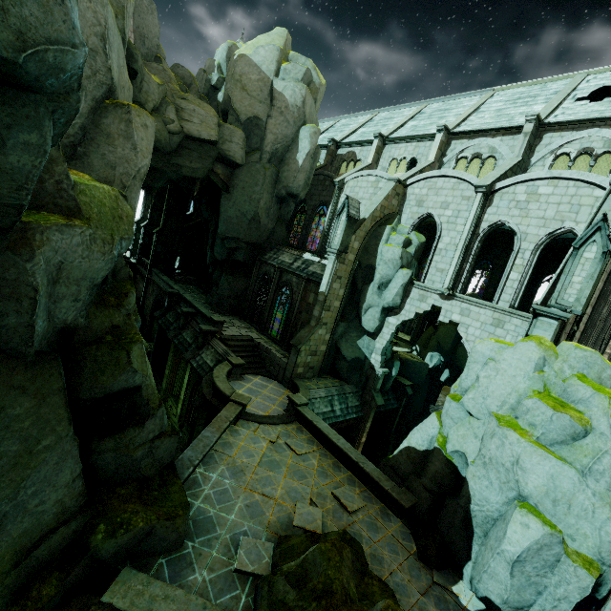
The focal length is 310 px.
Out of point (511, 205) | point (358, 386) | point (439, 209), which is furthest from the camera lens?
point (358, 386)

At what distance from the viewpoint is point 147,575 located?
773 cm

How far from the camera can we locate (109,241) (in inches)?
313

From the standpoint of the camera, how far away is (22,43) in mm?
3932

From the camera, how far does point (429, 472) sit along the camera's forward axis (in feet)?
41.0

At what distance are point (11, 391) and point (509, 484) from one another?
42.8 feet

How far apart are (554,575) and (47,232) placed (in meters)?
15.0

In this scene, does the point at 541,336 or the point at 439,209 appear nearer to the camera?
the point at 541,336

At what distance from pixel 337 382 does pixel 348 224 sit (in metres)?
11.1

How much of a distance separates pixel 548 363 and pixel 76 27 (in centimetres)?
1460

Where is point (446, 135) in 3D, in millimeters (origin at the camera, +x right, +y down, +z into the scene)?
(10573, -12795, 22938)

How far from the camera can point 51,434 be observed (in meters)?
6.88

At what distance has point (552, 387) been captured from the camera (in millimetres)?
10297

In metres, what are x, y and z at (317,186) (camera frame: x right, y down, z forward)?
(1.11, -11.03, 28.36)

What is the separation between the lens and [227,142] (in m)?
23.0

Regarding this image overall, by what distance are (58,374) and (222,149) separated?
20.7 meters

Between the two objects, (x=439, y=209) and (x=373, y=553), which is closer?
(x=373, y=553)

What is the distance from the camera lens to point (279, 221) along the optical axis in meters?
26.9

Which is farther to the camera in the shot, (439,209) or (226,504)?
(439,209)

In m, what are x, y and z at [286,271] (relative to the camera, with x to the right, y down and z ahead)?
(-1.47, -2.67, 24.08)

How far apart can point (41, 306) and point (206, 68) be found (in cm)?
3604

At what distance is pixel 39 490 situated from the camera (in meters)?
6.74

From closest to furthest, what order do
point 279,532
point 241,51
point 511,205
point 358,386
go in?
point 279,532
point 511,205
point 358,386
point 241,51
